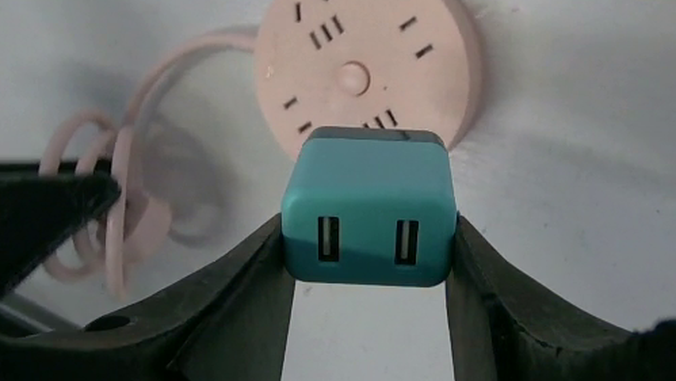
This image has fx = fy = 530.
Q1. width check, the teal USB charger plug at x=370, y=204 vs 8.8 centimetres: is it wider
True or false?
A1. false

